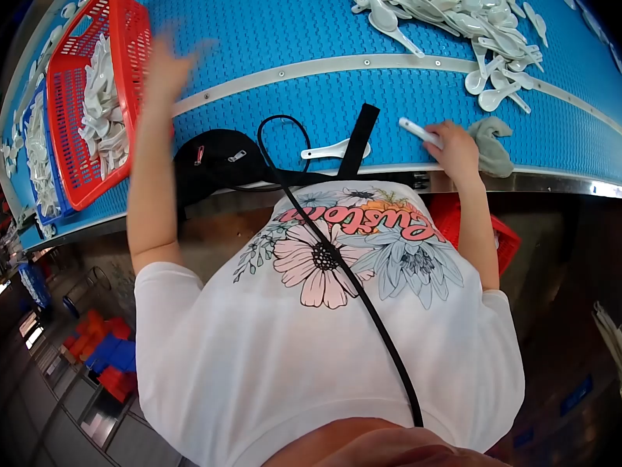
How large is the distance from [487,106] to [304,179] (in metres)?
0.39

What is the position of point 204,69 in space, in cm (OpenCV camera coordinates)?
(-21.9, -34.8, 37.9)

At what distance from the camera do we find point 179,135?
45.1 cm

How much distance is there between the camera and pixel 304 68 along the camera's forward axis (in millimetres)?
367

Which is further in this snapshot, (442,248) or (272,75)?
(272,75)

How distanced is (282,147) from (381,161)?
0.627 ft

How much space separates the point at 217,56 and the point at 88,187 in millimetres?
480

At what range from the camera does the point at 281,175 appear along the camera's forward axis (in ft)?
1.39

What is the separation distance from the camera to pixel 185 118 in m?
0.43

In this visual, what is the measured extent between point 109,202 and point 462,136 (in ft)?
3.04

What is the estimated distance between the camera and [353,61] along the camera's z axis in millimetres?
350

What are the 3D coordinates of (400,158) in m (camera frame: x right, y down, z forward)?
(0.172, -0.145, 0.421)

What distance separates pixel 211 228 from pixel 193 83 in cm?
104.0

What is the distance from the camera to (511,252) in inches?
34.08

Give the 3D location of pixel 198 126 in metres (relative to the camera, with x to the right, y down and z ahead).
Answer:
(-0.239, -0.232, 0.438)

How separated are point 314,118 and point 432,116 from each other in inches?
8.97

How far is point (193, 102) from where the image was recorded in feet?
1.35

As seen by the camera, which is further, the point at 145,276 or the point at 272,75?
the point at 272,75

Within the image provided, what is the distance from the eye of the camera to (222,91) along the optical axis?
0.40 m

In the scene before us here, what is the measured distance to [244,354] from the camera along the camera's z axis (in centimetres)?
16.0
